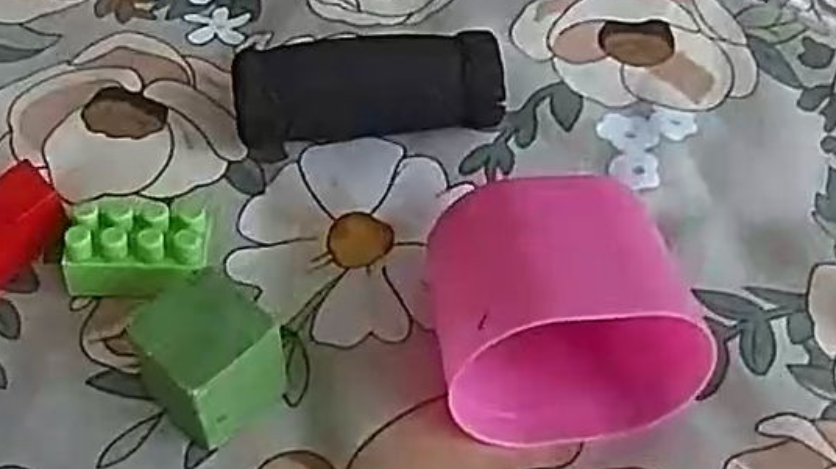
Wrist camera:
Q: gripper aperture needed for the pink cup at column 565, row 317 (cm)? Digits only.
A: 6.2
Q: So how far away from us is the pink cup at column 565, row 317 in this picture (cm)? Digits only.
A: 21.9
